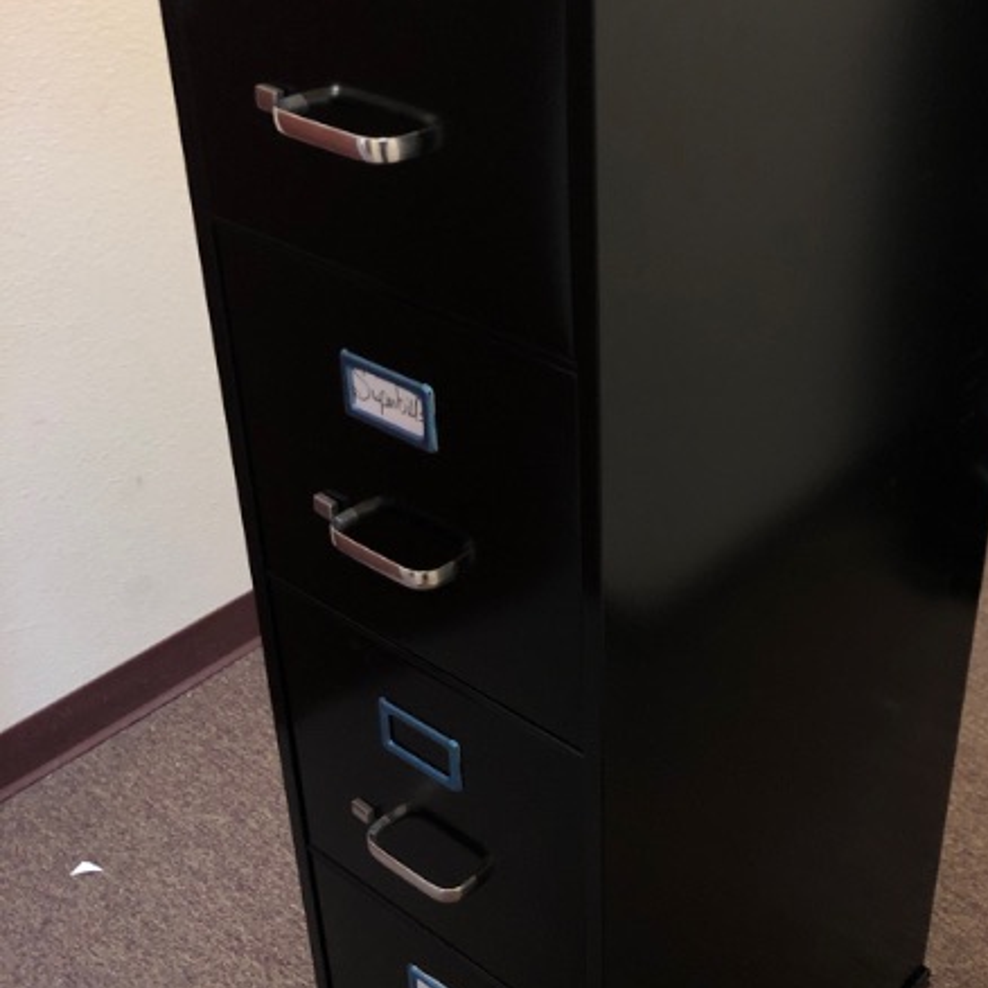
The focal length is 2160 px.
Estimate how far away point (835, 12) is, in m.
1.418
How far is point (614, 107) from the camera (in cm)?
127.3
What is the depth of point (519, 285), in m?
1.354
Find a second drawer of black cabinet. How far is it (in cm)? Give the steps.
Position in the image: (411, 477)
Endpoints: (226, 228), (578, 725)
Apparent span = √((578 - 226)² + (725 - 228)²) = 609 px
Real span ≈ 42.6 cm
Distance from the camera = focal length × real span / apparent span = 2160 × 42.6 / 609 = 151.1 cm
